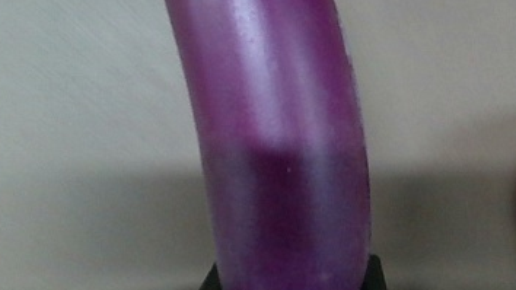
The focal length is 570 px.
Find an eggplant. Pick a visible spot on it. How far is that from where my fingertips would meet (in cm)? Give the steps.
Where the fingertips would meet: pixel (297, 286), depth ≈ 16.4 cm
Eggplant: pixel (251, 9), depth ≈ 9.9 cm
Forward = object depth - fingertip depth = 9.9 - 16.4 = -6.5 cm
Right of the fingertips ≈ -0.4 cm
Down from the fingertips ≈ -7.3 cm
Distance = √(forward² + right² + down²) = √((-6.5)² + (-0.4)² + (-7.3)²) = 9.8 cm
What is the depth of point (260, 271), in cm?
10.8
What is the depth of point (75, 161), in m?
0.18
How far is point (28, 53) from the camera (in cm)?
18.1
